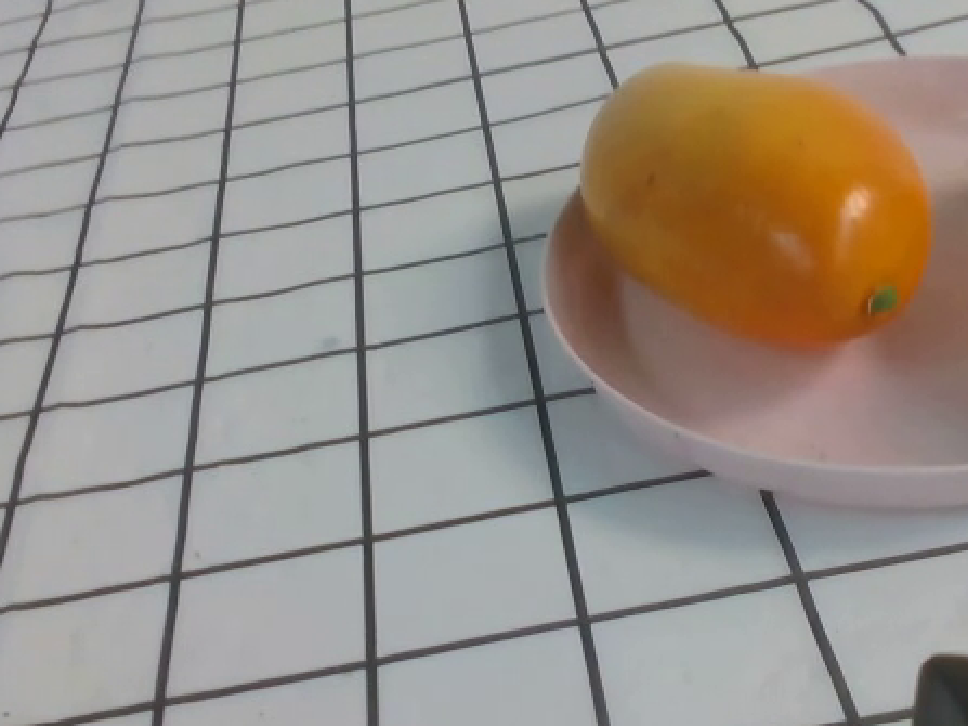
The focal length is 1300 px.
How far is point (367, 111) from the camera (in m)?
0.476
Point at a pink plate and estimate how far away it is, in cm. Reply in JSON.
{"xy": [940, 410], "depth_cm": 30.6}
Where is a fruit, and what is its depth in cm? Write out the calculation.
Position in the image: (759, 198)
Opposite edges: (733, 332), (777, 74)
Size in the image = √((777 − 733)² + (332 − 74)²) = 262 px
True size ≈ 6.4 cm
Depth = focal length × true size / size in the image = 1300 × 6.4 / 262 = 31.8 cm
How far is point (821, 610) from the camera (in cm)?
27.2
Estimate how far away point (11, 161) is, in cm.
49.8
